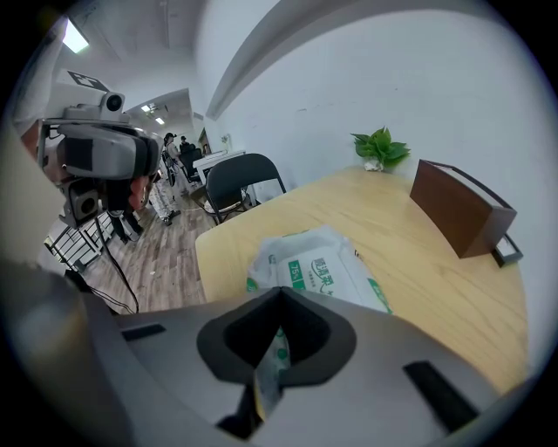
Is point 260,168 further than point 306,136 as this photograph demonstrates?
Yes

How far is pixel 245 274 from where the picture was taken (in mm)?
178

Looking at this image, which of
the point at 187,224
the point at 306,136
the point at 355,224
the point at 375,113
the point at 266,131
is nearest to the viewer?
the point at 355,224

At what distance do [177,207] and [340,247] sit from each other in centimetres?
340.0

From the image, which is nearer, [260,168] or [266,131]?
[260,168]

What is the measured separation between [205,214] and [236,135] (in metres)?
1.327

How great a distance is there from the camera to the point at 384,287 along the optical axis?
0.412 ft

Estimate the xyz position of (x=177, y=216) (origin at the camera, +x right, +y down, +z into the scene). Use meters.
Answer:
(-2.040, -0.120, 2.196)

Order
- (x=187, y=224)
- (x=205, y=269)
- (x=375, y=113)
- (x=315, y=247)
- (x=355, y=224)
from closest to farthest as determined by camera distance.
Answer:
(x=315, y=247) → (x=205, y=269) → (x=355, y=224) → (x=375, y=113) → (x=187, y=224)

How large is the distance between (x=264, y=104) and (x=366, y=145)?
844 mm

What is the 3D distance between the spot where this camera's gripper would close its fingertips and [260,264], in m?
0.046

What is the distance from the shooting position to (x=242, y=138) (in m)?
1.341

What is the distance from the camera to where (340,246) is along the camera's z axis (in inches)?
5.64

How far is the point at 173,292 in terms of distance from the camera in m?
0.907

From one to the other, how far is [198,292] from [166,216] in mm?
2040

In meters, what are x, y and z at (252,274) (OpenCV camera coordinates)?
(-0.032, 0.057, 0.139)

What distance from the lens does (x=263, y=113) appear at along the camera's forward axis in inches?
32.90

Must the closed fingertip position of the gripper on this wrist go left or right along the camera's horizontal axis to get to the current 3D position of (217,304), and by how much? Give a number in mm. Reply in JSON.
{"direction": "left", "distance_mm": 34}

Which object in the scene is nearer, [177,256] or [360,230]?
[360,230]

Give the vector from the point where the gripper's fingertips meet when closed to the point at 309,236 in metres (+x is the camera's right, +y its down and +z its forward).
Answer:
(0.042, -0.037, 0.051)

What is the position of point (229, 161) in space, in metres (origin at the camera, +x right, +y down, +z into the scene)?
(-0.307, -0.363, 0.714)

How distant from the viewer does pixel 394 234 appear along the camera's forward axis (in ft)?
0.602

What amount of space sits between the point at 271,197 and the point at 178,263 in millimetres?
1284

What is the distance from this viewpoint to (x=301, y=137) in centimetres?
68.3

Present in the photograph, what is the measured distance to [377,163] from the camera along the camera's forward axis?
38.4 centimetres

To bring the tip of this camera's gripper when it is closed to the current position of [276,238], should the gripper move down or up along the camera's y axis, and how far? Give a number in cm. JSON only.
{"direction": "up", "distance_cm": 3.2}

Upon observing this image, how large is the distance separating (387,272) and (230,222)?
0.307m
